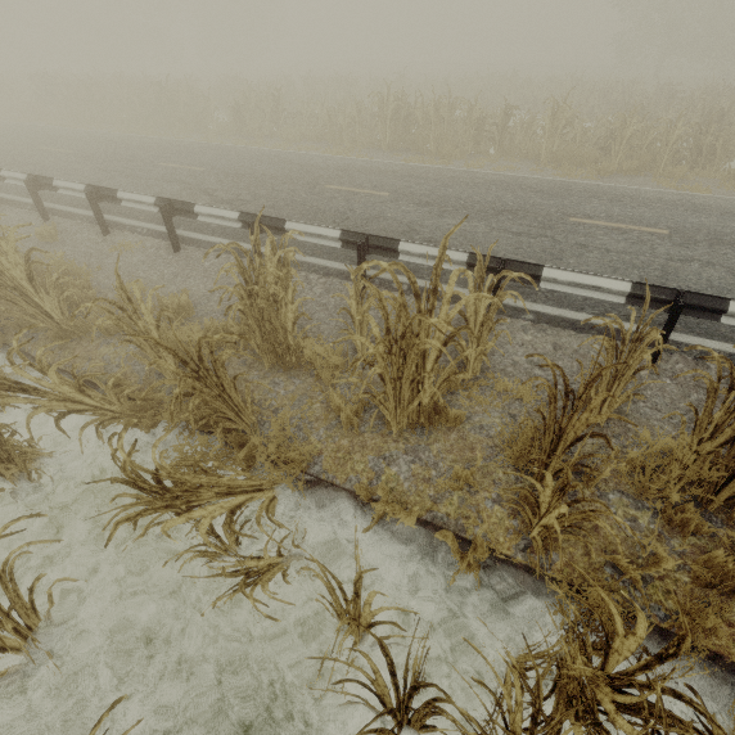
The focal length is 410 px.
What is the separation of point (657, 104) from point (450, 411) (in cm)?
2288

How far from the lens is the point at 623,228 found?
7725mm

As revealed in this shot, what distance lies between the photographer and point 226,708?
3.25m

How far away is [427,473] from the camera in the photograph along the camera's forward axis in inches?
154

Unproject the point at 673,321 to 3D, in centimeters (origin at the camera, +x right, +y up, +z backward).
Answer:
(348, 52, -451)

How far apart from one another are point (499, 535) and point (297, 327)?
147 inches

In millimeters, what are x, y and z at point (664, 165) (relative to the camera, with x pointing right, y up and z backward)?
(9099, 6183, -12011)

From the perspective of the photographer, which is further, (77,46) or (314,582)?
(77,46)

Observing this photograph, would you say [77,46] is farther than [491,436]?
Yes

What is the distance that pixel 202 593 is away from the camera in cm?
392

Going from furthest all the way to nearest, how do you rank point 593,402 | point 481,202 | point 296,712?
point 481,202 > point 296,712 > point 593,402

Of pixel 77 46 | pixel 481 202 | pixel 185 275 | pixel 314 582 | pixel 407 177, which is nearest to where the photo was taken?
pixel 314 582

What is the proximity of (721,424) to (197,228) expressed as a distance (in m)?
8.90

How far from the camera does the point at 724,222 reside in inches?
309

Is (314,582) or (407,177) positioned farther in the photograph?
(407,177)

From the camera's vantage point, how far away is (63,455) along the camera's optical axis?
4.68 meters

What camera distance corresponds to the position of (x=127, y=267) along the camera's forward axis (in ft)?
24.7

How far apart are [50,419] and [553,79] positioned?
30470mm

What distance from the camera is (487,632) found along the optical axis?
11.0ft

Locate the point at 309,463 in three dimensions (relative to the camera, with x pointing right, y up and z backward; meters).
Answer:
(-0.58, -0.96, -4.22)

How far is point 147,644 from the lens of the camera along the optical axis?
3.62 metres

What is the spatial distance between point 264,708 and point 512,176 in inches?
478
